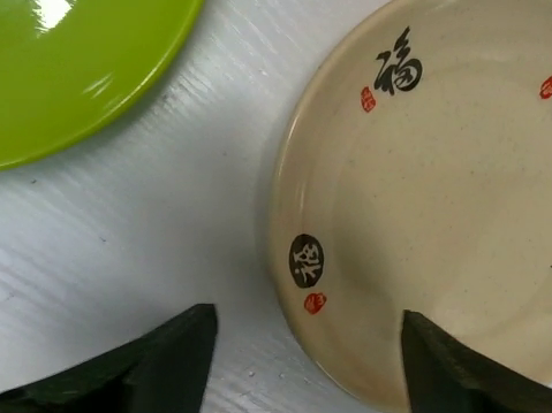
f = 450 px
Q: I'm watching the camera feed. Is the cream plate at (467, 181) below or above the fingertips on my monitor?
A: above
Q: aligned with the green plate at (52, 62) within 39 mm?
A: no
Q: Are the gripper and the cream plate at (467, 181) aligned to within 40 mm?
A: no
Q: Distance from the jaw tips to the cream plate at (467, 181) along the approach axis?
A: 47 mm
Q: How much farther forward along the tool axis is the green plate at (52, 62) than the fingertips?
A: 30 mm
